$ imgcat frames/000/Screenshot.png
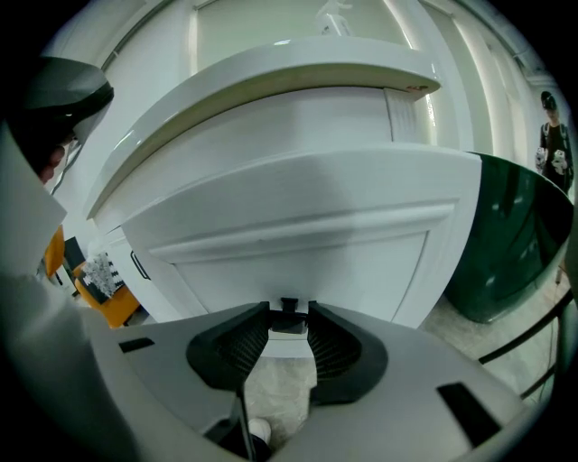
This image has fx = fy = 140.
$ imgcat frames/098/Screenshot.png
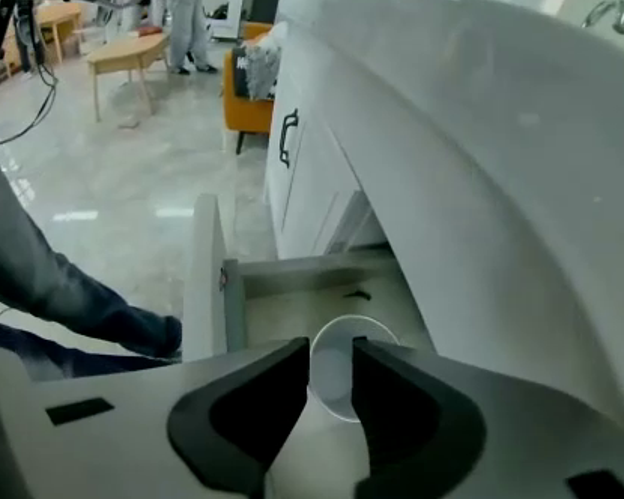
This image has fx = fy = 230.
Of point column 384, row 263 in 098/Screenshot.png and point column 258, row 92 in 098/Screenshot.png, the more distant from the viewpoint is point column 258, row 92 in 098/Screenshot.png.
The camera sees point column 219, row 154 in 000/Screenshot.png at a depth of 0.166m.
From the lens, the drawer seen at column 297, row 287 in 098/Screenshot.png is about 0.253m away.
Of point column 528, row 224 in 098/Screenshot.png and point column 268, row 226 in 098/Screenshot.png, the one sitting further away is point column 268, row 226 in 098/Screenshot.png.
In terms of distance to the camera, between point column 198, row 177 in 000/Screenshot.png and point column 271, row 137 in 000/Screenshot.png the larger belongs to point column 198, row 177 in 000/Screenshot.png.
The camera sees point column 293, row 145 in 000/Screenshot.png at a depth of 0.155m.
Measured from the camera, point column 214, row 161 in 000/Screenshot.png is 0.171m away.
